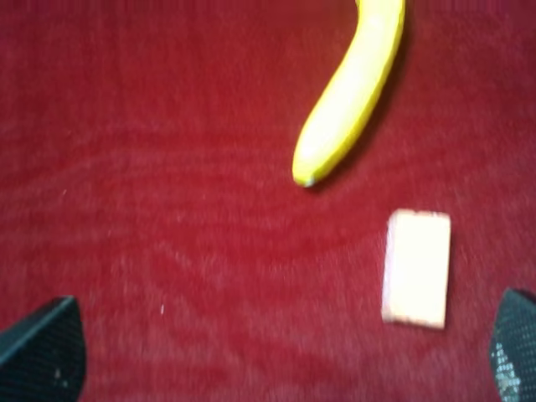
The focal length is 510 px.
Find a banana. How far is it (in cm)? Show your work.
Position in the image: (339, 116)
Edge pixels: (329, 83), (376, 103)
Size in the image = sqrt((376 - 329)**2 + (103 - 83)**2) = 51 px
Physical size ~ 3.2 cm
Depth = focal length * physical size / size in the image = 510 * 3.2 / 51 = 32.0 cm
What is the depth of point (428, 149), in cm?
33.6
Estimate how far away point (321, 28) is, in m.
0.36
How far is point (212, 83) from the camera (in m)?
0.35
